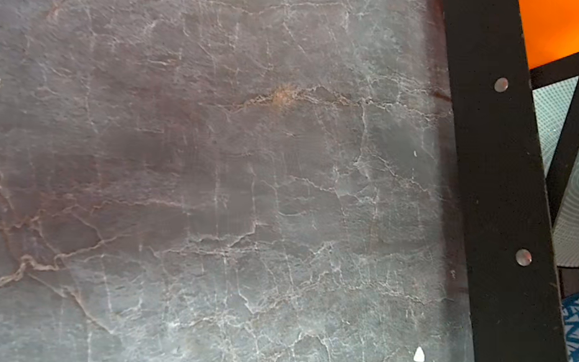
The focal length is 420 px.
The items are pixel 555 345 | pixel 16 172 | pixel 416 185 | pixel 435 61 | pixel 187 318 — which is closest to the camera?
pixel 16 172

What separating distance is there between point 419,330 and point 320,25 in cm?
19.0

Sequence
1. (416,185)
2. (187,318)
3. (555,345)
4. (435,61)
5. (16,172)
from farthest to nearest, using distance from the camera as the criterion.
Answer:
(435,61)
(416,185)
(555,345)
(187,318)
(16,172)

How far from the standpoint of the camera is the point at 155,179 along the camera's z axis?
0.641 ft

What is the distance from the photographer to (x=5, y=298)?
15.6 centimetres

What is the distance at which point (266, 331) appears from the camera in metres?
0.21

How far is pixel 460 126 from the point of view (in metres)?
0.29

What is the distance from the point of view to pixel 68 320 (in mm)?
167

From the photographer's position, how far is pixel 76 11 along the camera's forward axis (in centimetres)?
18.8

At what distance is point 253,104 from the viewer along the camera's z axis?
23.2cm

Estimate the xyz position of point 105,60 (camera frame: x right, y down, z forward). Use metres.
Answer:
(-0.088, -0.054, 0.192)

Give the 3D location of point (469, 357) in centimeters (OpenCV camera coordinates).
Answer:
(11.7, 10.9, 29.3)

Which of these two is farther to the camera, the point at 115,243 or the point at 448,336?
the point at 448,336

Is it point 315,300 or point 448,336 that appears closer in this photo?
point 315,300

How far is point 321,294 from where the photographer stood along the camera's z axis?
0.775 ft

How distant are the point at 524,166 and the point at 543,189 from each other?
0.052 feet

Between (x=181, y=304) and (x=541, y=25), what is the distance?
269 mm

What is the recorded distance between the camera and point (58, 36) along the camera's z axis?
0.18 m

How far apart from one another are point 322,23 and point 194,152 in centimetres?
12.4

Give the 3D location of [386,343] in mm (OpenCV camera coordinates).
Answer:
(55, 88, 255)

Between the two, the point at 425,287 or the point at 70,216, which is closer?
the point at 70,216

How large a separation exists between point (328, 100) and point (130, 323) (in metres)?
0.16

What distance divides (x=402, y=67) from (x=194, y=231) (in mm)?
192
